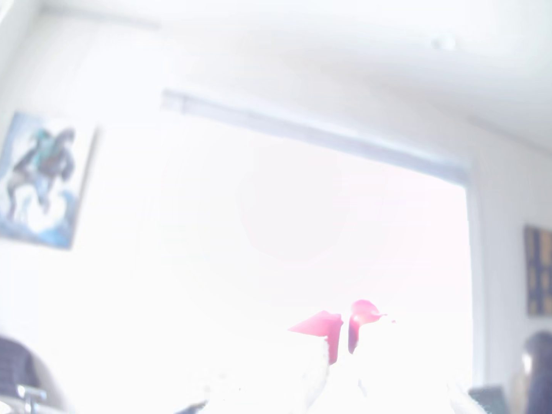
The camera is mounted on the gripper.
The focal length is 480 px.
Query: The blurred painting located at (39, 179) — depth? Reply in plain English. Answer 'NOT_FOUND' if you can't see it.
Result: 4.9 feet, roughly.
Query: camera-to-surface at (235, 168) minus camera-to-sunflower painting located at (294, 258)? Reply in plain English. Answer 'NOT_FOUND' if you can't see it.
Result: NOT_FOUND
